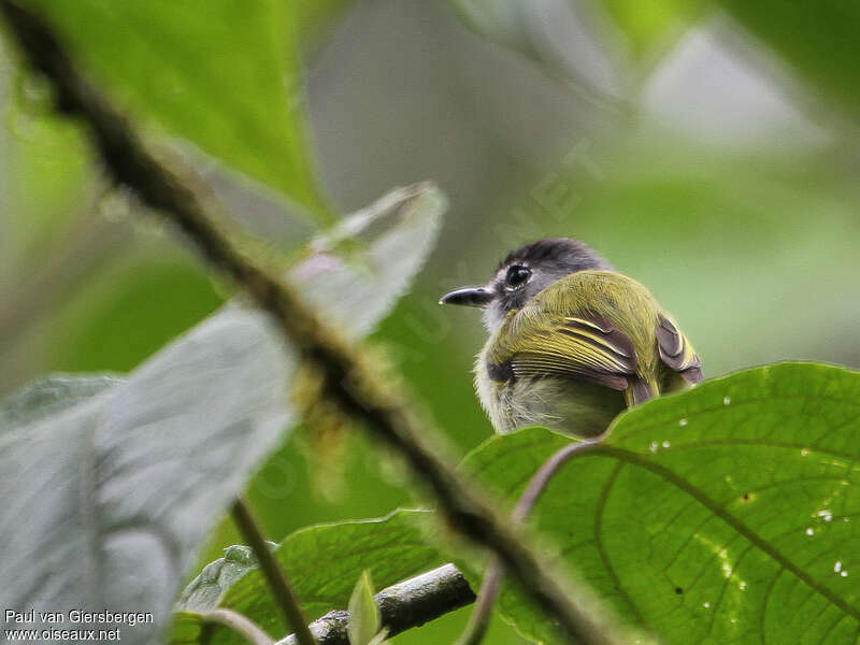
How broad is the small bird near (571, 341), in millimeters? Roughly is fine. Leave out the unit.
37
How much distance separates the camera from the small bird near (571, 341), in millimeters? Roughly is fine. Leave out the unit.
340
